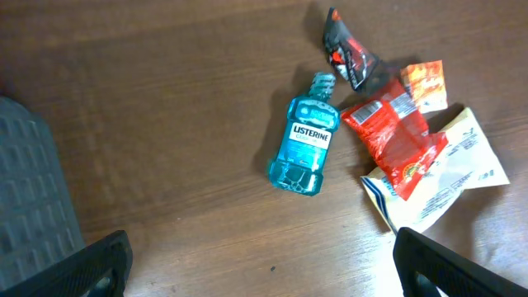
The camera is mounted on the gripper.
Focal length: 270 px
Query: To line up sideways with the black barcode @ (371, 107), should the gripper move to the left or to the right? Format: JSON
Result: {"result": "right"}
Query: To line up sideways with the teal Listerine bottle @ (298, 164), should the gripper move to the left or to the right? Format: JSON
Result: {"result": "right"}
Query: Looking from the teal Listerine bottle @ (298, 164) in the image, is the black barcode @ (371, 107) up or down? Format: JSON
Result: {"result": "up"}
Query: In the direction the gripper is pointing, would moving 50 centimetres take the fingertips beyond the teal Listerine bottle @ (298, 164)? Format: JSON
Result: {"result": true}
